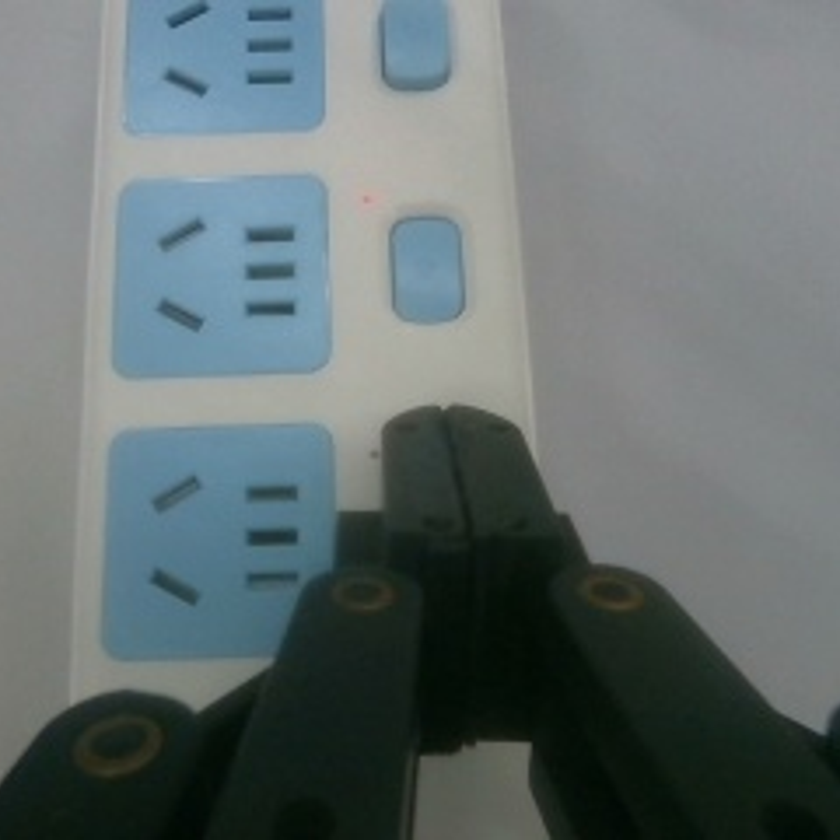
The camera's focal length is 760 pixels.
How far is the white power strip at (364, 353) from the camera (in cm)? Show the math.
Real size ~ 6.9 cm
Opposite edges: (88, 345), (526, 358)
Apparent size = sqrt((526 - 88)**2 + (358 - 345)**2) = 438 px
Distance from the camera = focal length * real size / apparent size = 760 * 6.9 / 438 = 12.0 cm
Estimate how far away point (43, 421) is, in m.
0.147
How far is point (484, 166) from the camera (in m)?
0.127
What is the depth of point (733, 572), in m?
0.143
